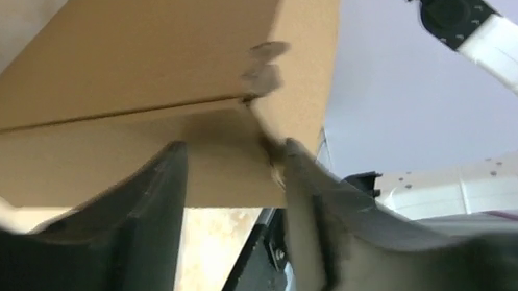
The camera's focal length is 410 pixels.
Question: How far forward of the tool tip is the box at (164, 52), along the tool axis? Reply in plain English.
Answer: Depth-wise, along the approach, the box at (164, 52) lies in front of the fingers by 0.045 m.

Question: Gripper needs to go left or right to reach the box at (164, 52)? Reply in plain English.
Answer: In the photo, the box at (164, 52) is found to the left of the gripper.

